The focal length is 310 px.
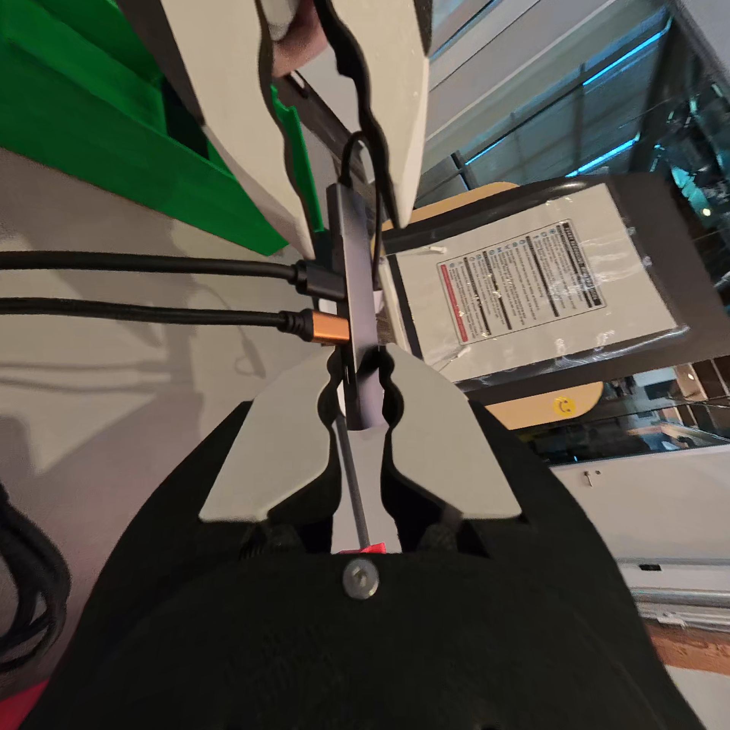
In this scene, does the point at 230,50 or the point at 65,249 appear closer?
the point at 230,50

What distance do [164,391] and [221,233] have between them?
8.50 inches

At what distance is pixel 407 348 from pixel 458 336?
0.070 metres

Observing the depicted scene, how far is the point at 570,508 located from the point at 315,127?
10.490 ft

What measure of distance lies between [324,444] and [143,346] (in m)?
0.284

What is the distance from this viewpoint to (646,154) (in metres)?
3.934

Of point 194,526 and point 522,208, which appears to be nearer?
point 194,526

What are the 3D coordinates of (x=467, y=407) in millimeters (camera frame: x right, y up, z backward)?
(31, -13, -92)

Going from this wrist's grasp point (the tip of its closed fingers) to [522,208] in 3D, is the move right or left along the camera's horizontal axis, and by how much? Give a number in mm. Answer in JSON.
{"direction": "right", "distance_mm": 217}

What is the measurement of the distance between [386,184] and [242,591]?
0.443ft

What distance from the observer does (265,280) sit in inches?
17.39

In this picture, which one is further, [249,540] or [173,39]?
[173,39]

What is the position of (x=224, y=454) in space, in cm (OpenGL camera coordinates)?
(-3.5, -2.3, -7.7)

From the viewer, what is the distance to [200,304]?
1.126 ft

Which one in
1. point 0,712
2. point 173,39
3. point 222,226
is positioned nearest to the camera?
point 173,39

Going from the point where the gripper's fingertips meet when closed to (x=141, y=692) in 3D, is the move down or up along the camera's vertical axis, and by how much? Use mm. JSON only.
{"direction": "down", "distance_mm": 49}

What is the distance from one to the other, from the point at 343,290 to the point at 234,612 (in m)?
0.104

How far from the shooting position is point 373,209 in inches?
119.22

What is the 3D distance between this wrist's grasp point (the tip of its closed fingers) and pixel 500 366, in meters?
0.308

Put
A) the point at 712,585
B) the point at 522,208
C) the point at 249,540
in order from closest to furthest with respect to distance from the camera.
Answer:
the point at 249,540 → the point at 522,208 → the point at 712,585

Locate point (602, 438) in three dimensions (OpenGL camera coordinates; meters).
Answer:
(2.575, -0.798, -3.322)

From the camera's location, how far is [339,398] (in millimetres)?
491

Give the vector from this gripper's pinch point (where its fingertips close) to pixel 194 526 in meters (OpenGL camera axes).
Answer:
(-0.033, -0.039, 0.084)

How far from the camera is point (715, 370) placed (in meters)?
3.698

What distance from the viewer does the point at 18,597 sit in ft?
0.589

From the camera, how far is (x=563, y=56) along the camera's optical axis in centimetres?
254.9

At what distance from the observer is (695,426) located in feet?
10.219
